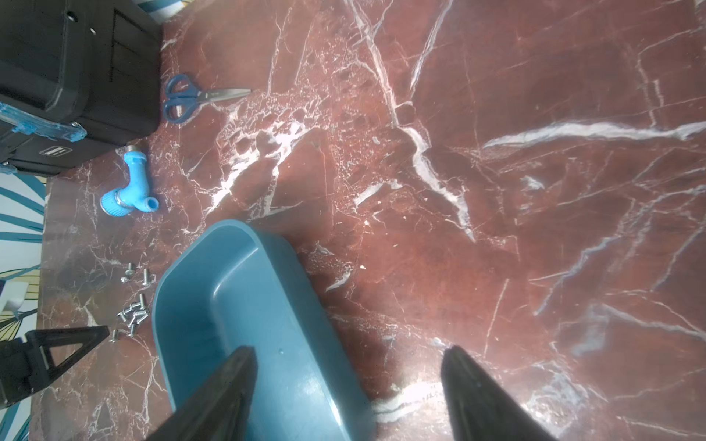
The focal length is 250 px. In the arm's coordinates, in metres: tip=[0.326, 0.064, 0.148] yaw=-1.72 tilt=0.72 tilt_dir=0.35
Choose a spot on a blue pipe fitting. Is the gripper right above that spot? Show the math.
Blue pipe fitting: pixel (121, 201)
Where the gripper would land: (409, 302)
Error right in the image ≈ -0.417 m
Error up in the image ≈ 0.112 m
Image right, in the arm's axes = (cos(yaw), sin(yaw)) = (cos(-1.72), sin(-1.72)) = (-0.149, -0.989)
Image up, in the arm's axes = (-sin(yaw), cos(yaw)) = (0.989, -0.149)
Move = error right × image right + error up × image up = -0.417 × (-0.149, -0.989) + 0.112 × (0.989, -0.149) = (0.173, 0.396) m
Goal = tip + move = (0.326, 0.064) + (0.173, 0.396) = (0.499, 0.460) m
Length of the move = √(0.173² + 0.396²) = 0.432 m
Lined up (within 0.02 m)? 0.432 ≥ 0.02, so no
